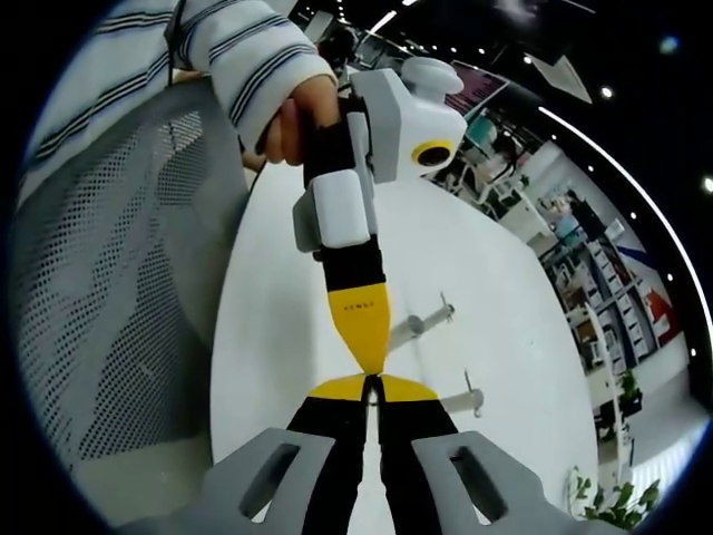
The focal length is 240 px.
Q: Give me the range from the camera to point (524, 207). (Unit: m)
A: 2.748 metres
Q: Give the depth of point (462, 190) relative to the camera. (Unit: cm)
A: 220.2 centimetres
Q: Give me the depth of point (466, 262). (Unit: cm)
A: 45.8 centimetres
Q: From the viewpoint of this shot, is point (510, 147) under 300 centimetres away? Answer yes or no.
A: yes
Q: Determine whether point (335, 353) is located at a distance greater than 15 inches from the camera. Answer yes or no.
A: no
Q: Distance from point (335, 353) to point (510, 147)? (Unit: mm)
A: 2392 millimetres
